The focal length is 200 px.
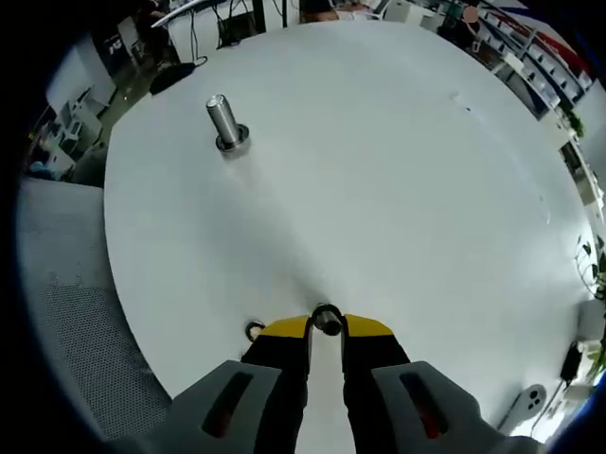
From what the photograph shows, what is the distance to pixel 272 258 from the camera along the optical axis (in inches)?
6.12

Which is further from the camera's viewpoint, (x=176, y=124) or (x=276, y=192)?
(x=176, y=124)

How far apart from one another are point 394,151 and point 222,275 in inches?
8.02

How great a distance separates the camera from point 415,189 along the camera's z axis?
6.99 inches

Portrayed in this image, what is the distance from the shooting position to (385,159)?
187 millimetres

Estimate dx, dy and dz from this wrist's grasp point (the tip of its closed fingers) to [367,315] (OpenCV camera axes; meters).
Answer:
(0.028, 0.014, 0.016)

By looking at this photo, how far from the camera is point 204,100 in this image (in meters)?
0.217

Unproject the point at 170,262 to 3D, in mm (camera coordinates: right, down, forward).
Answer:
(-139, 33, 150)

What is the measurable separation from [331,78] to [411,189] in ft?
0.649

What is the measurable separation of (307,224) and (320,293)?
0.057 metres

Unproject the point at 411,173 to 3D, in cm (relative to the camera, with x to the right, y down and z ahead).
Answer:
(9.5, -5.5, 18.3)

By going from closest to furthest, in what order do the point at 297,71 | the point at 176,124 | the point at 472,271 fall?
1. the point at 472,271
2. the point at 176,124
3. the point at 297,71

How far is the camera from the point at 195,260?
0.152 m

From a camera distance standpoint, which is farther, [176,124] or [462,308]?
[176,124]

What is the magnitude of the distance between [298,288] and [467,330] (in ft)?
0.565

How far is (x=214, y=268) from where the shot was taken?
151 mm

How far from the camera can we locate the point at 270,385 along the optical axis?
4.8cm

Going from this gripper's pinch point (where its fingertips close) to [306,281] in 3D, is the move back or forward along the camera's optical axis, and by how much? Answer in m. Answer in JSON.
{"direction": "forward", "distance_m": 0.023}

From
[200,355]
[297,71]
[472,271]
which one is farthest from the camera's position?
[297,71]

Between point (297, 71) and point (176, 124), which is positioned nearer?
point (176, 124)

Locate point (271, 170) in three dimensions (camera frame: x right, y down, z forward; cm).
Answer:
(-4.3, -5.4, 17.9)

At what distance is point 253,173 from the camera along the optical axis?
0.178 metres

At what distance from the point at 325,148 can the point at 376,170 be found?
0.055 meters

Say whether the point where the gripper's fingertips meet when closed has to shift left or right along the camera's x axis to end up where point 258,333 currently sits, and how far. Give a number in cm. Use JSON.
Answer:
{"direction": "left", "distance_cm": 5.8}

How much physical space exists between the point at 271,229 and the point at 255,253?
24 millimetres

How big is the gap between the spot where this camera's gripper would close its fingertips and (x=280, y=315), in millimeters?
44

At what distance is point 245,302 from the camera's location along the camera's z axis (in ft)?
0.474
